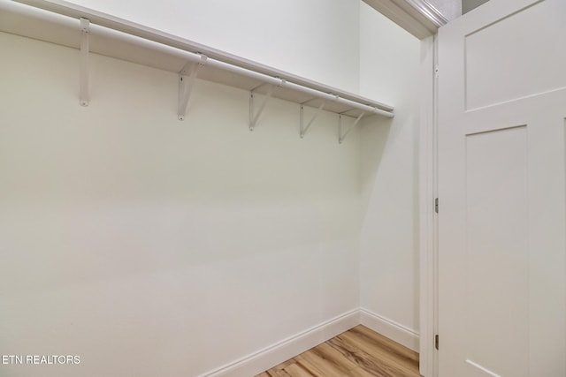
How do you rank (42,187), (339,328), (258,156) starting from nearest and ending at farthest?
(42,187), (258,156), (339,328)

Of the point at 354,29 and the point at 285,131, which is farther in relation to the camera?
the point at 354,29

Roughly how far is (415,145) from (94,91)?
6.21 feet

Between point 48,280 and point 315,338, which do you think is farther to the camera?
point 315,338

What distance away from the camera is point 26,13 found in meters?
0.81

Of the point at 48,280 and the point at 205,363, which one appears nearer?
the point at 48,280

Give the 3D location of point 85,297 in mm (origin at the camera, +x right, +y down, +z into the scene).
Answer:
(-844, 468, 1046)

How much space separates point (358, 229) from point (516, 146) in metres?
1.21

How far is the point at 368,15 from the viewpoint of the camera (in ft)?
6.79

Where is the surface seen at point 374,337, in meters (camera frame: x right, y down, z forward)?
(0.71, 1.15, 1.89)

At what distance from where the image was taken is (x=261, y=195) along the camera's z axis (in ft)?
5.07

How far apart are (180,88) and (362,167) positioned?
1518 mm

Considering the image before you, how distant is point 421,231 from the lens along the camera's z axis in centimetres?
147

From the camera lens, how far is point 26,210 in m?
0.94

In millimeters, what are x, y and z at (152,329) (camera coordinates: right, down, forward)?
(-632, 685, 1187)

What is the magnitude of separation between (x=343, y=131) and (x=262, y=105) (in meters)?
0.85

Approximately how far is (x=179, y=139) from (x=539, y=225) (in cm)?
167

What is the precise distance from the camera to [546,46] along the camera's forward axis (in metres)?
1.01

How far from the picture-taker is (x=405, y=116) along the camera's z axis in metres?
1.81

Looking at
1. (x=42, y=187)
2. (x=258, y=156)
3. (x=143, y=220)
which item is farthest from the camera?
(x=258, y=156)

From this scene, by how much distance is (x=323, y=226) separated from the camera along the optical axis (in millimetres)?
1855

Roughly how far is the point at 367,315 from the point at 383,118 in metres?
1.62

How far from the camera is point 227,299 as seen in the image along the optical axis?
4.63ft
